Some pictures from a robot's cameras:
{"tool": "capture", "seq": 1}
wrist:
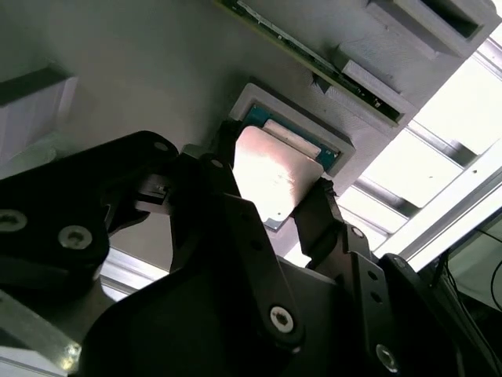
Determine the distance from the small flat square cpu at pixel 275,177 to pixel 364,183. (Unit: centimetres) About 5.9 cm
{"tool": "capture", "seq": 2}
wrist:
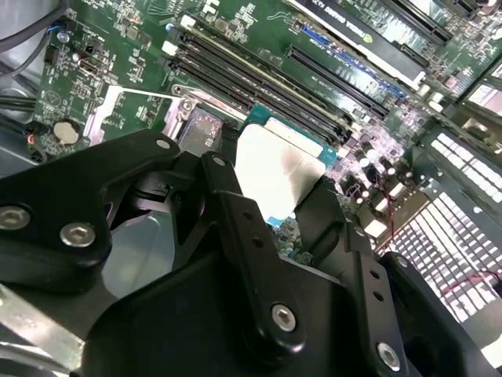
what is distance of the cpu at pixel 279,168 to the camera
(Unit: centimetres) About 14.4 cm
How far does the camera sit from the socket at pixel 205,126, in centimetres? About 25.2 cm
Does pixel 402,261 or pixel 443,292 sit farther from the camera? Pixel 443,292
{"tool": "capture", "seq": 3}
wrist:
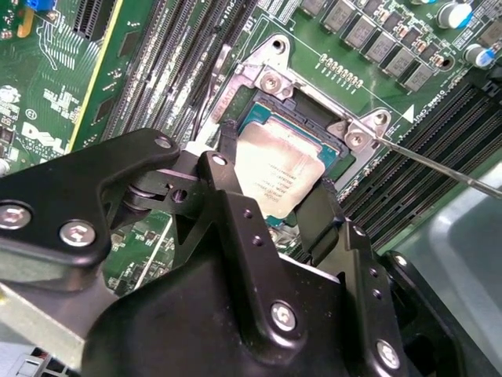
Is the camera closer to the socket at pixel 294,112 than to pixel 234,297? No
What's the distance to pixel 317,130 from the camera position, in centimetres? About 14.1 cm
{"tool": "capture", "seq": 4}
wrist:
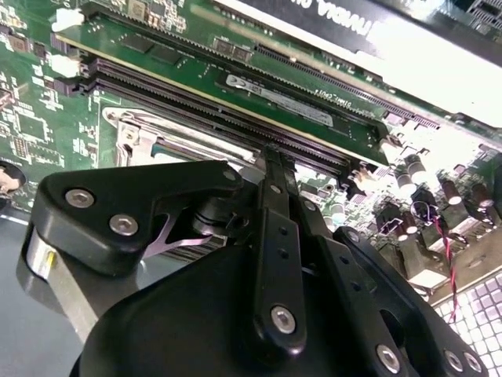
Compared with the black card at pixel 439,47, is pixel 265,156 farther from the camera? Yes
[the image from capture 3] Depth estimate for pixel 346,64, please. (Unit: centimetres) About 12.9 cm
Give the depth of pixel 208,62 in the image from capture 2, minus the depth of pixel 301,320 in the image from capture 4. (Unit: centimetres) 16.2 cm
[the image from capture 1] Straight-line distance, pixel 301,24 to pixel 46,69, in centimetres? About 11.3 cm
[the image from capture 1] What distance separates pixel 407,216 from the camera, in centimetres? About 18.4 cm
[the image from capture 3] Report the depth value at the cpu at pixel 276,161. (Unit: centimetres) About 14.0 cm
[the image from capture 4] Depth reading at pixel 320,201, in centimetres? About 18.7 cm
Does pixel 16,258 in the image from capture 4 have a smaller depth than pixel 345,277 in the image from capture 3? No
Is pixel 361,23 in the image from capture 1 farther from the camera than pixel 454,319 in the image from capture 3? Yes
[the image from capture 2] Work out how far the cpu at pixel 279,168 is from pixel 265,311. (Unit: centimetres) About 9.0 cm
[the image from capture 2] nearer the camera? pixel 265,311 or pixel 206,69 Pixel 265,311
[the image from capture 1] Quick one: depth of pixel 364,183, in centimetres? About 17.2 cm
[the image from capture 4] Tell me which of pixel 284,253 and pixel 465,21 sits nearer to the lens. Pixel 284,253
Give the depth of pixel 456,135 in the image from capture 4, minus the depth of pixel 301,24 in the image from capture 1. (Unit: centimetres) 2.2 cm
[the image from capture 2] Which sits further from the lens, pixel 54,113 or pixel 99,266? Pixel 54,113
